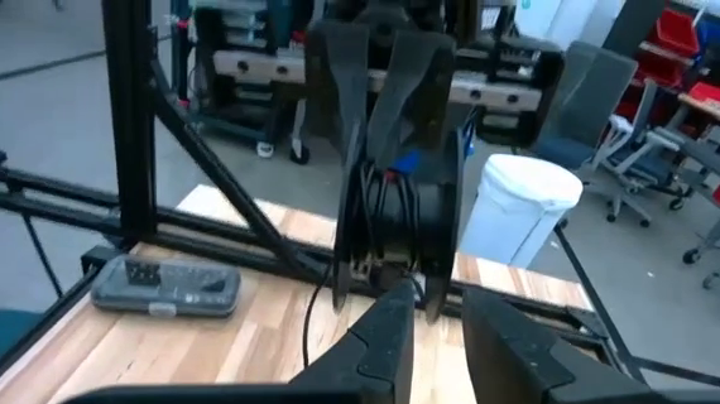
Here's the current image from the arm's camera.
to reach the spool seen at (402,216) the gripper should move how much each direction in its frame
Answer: left: 10 millimeters; up: 6 millimeters; forward: 50 millimeters
